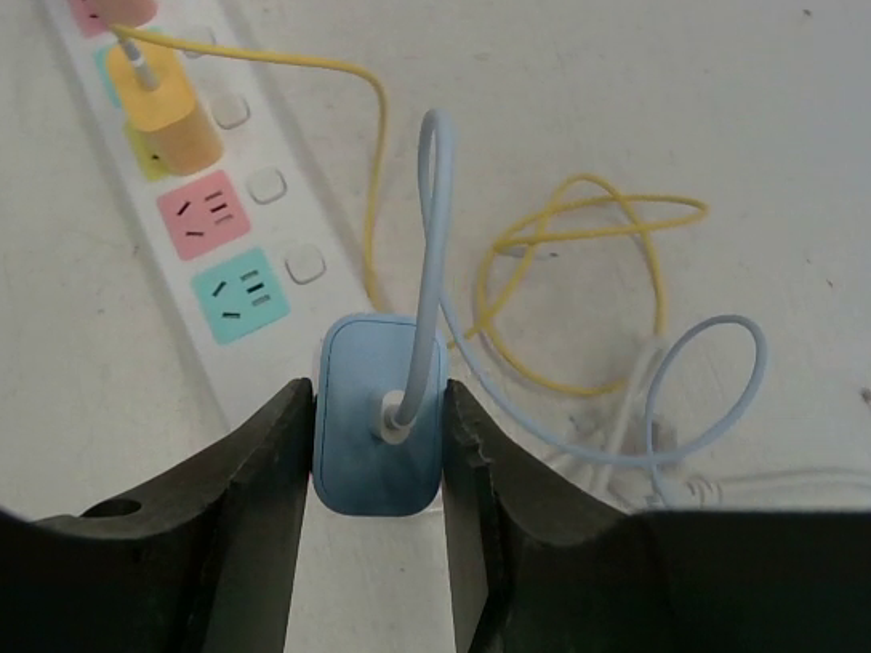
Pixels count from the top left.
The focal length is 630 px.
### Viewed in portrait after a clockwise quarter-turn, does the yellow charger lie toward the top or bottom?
Top

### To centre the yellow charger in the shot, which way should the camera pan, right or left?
Left

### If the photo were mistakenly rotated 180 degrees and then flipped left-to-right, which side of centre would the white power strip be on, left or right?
Left

